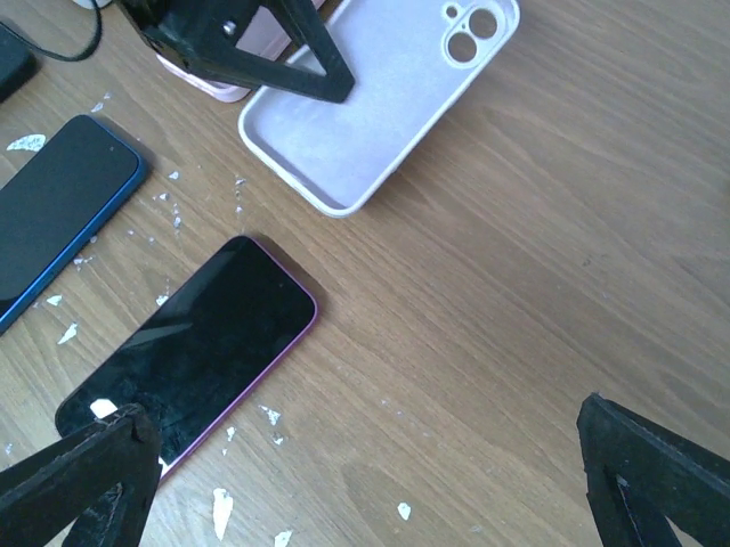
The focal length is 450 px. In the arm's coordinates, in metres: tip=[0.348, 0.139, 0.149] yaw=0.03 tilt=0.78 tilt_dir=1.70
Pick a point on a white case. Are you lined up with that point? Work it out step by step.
White case: pixel (335, 153)
Going straight down, the gripper lands at: (394, 425)
Gap right in the picture ≈ -0.025 m
Gap up in the picture ≈ 0.132 m
Picture right, in the arm's axes = (cos(yaw), sin(yaw)) = (cos(0.03), sin(0.03)) = (1.000, 0.030)
Picture up, in the arm's axes = (-sin(yaw), cos(yaw)) = (-0.030, 1.000)
Move = gap right × picture right + gap up × picture up = -0.025 × (1.000, 0.030) + 0.132 × (-0.030, 1.000) = (-0.029, 0.131) m
Goal = tip + move = (0.348, 0.139) + (-0.029, 0.131) = (0.319, 0.270) m
Distance to move = √((-0.029)² + 0.131²) = 0.134 m
Lined up (within 0.02 m)? 0.134 ≥ 0.02, so no
